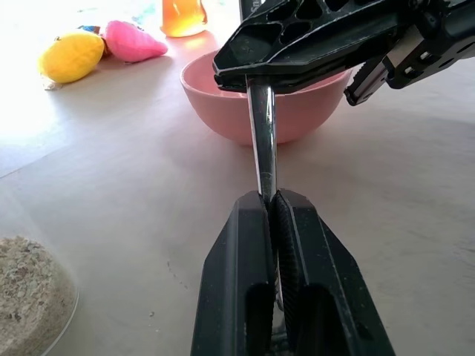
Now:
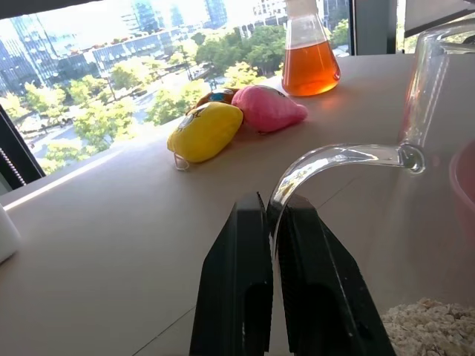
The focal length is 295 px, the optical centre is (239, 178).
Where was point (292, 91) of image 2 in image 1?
[165, 32]
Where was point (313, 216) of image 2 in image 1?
on the gripper
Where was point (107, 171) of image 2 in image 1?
out of view
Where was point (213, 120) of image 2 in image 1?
[73, 44]
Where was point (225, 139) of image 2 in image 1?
[87, 63]
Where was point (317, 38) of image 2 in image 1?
out of view
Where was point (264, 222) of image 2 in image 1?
on the gripper
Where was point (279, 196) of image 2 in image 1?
moved
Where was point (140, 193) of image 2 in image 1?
out of view
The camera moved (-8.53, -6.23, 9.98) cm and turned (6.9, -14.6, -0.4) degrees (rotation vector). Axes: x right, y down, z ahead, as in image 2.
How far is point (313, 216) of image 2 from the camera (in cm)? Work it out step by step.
Match in image 1: it moves with the camera, so can't triangulate
Estimated depth ≈ 7.8 cm
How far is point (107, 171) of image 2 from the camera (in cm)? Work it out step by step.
Match in image 1: out of view, so can't triangulate
Estimated depth ≈ 43.5 cm
